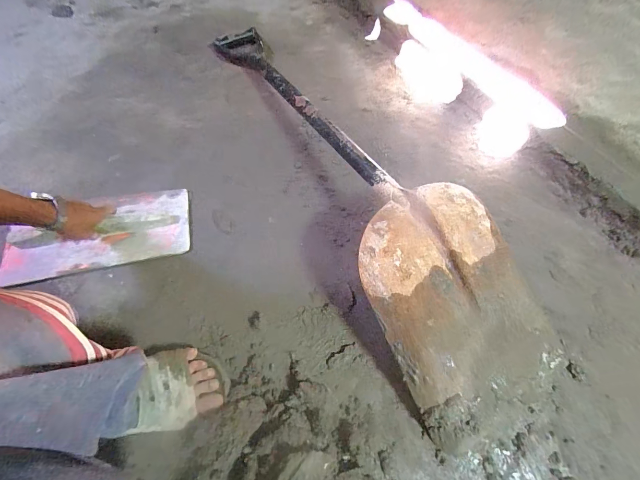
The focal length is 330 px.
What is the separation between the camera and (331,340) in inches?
22.25

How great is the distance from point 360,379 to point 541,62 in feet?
2.96

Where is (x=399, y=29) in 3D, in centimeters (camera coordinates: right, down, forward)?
(20.5, -54.7, 85.3)

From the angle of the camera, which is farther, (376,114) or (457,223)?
(376,114)

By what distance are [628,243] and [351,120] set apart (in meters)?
0.61

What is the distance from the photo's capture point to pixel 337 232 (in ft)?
2.13

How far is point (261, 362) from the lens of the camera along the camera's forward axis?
0.54m

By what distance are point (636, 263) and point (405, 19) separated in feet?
2.48

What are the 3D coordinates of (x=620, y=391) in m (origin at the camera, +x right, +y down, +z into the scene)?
(0.496, 0.250, 0.543)

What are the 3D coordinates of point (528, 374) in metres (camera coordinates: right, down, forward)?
(0.327, 0.212, 0.516)

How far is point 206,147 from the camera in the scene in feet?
2.41

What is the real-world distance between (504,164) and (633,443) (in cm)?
53.0

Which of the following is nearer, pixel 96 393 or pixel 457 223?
pixel 96 393

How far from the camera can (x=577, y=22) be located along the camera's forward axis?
0.91 meters

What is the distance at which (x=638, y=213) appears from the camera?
638 millimetres

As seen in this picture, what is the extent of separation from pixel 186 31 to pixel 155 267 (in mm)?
620

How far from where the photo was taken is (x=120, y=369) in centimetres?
36.0

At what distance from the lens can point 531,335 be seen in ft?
1.70

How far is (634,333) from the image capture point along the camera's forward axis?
58.2 centimetres

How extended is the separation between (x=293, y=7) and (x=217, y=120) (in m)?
0.47

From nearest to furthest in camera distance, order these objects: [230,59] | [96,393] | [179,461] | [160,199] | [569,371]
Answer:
1. [96,393]
2. [179,461]
3. [569,371]
4. [160,199]
5. [230,59]

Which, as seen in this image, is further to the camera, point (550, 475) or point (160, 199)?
point (160, 199)

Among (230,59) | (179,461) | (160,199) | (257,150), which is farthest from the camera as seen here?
(230,59)
